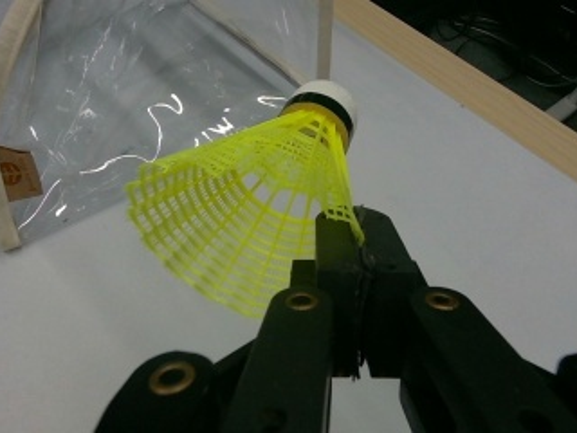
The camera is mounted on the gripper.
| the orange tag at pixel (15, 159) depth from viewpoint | 21.5 centimeters |
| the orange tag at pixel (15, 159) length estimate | 2.7 centimeters |
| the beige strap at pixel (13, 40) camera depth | 18.9 centimeters |
